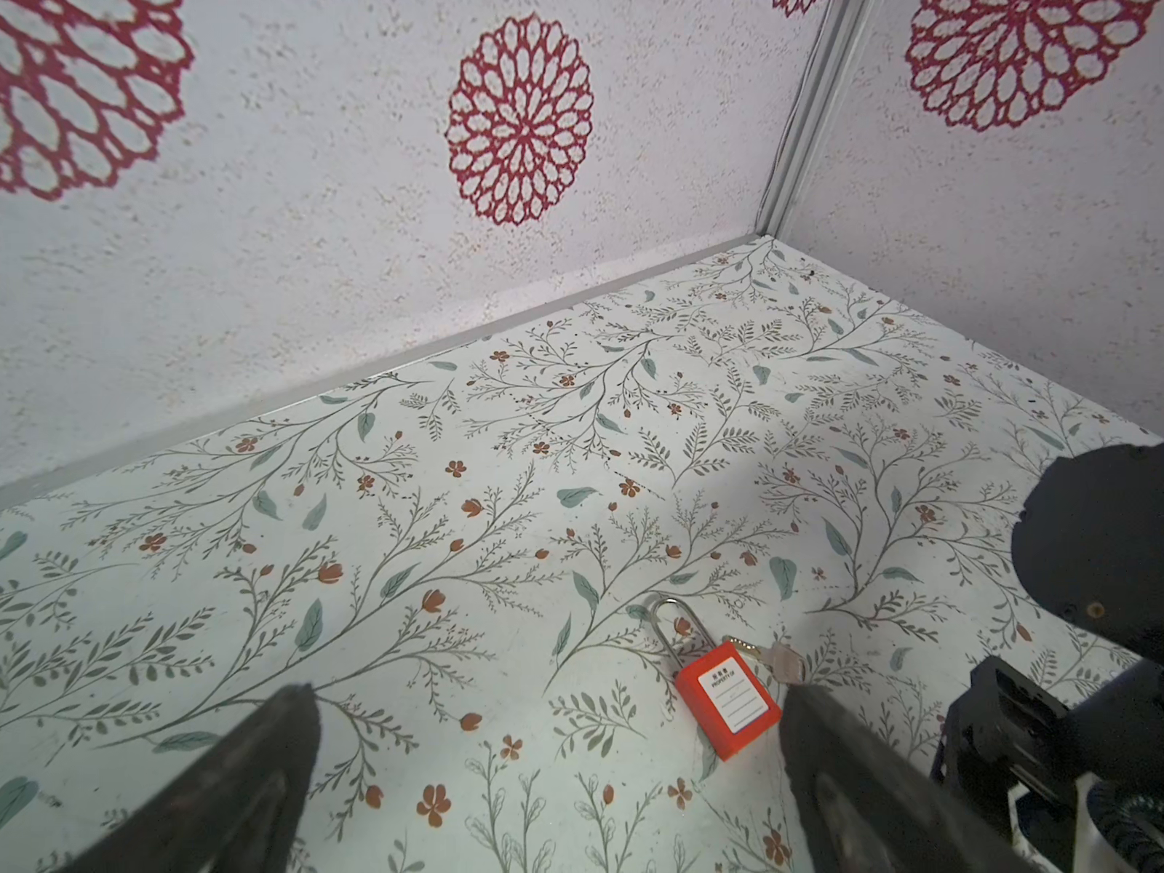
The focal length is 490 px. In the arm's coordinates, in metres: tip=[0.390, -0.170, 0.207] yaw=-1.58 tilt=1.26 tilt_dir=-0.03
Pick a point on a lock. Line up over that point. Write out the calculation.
Lock: pixel (729, 701)
Going straight down, the gripper lands at: (525, 866)
Offset right in the picture ≈ 0.112 m
Offset up in the picture ≈ 0.064 m
Picture right, in the arm's axes = (cos(yaw), sin(yaw)) = (cos(-1.58), sin(-1.58)) = (-0.009, -1.000)
Picture up, in the arm's axes = (-sin(yaw), cos(yaw)) = (1.000, -0.009)
Move = offset right × picture right + offset up × picture up = 0.112 × (-0.009, -1.000) + 0.064 × (1.000, -0.009) = (0.063, -0.113) m
Goal = tip + move = (0.390, -0.170) + (0.063, -0.113) = (0.453, -0.283) m
Distance to move = √(0.063² + (-0.113)²) = 0.129 m
Lined up before moving (within 0.02 m)? 0.129 ≥ 0.02, so no
